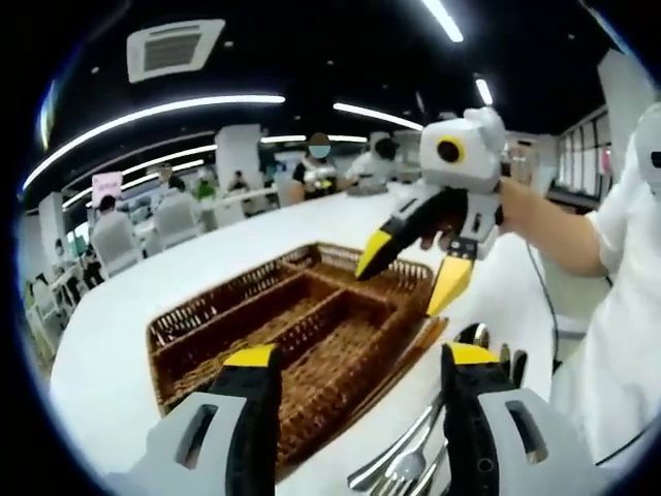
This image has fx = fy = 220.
what depth is pixel (276, 81) at -> Close to 242.0 cm.
Tell me the distance from the viewpoint to pixel (163, 235). -> 146.3 cm.
Give me the depth of pixel (405, 344). -> 22.3 cm, roughly.
Straight-line distance, pixel (276, 81) to pixel (512, 220)? -> 366.4 cm or so.
camera to pixel (197, 175) longer than camera to pixel (381, 345)? Reply YES or NO. -> YES
What's the z-distance of pixel (512, 220) from the camera? -> Roughly 18.8 cm.
From this vantage point, how far off is pixel (404, 382)? -> It's 18.1 cm away.
